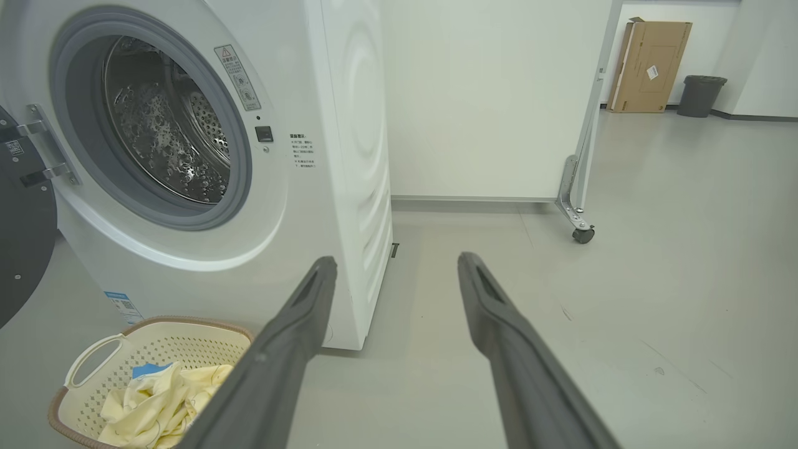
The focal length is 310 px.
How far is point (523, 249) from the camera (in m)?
0.970
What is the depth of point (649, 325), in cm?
69.0
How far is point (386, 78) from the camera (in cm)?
93.9
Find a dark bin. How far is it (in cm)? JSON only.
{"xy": [698, 95], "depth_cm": 234.2}
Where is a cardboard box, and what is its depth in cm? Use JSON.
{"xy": [648, 66], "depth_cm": 233.7}
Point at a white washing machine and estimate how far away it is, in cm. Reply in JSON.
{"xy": [300, 206], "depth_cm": 46.9}
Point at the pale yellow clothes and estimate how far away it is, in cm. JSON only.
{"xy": [155, 405], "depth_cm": 44.9}
